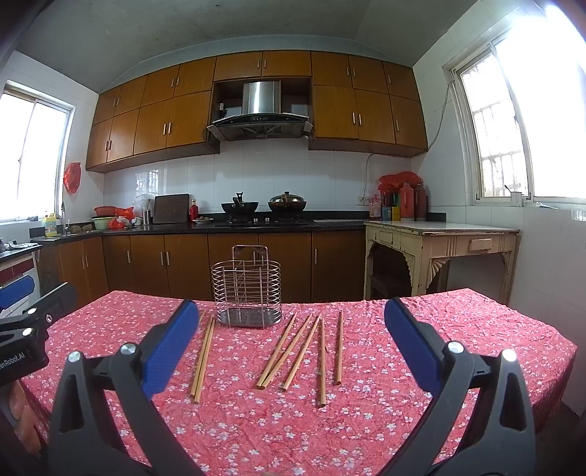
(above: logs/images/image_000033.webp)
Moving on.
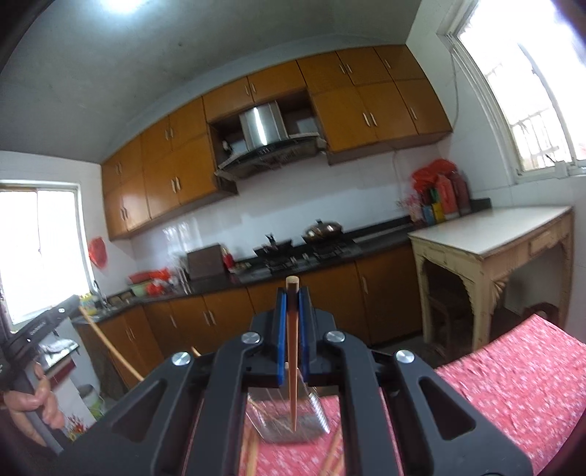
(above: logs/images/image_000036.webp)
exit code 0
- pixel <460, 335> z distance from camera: 0.90 m
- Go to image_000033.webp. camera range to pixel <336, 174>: 2.05 m
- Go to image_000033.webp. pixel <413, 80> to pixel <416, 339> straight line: 2.53 m
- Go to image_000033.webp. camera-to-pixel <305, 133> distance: 1.89 m
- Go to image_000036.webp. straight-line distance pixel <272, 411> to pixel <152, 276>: 2.21 m
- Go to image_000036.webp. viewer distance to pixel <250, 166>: 1.67 m
